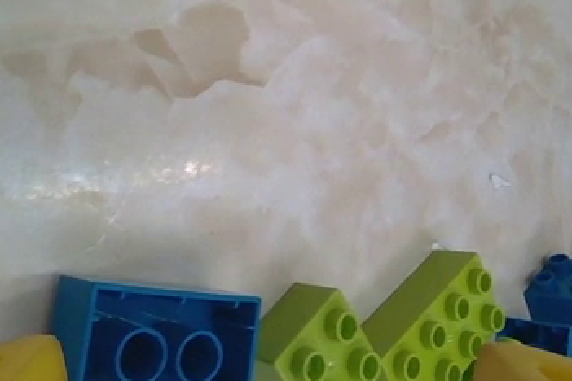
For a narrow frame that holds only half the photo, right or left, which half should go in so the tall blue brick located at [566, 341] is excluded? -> Left
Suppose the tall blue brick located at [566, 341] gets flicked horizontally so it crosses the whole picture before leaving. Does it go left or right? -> Left
